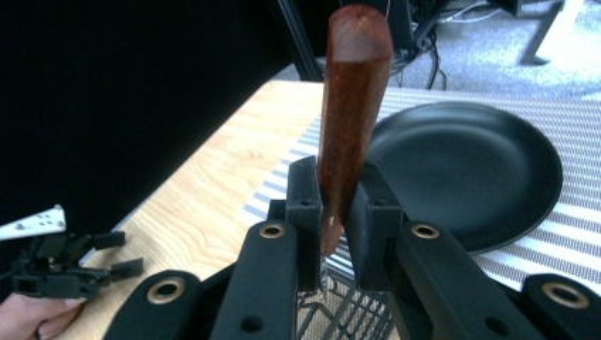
<question>Compared with pixel (23,55), is pixel (566,87) farther from the camera?</question>
<answer>yes</answer>
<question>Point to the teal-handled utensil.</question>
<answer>can't see any teal-handled utensil</answer>
<question>From the camera's point of view, how much farther is pixel (241,214) than the wooden-handled utensil at pixel (352,106)? Measure in m.</question>
<answer>0.362</answer>
<question>Distance of pixel (118,203) from the lens? Measure in m.</question>
<answer>1.024</answer>
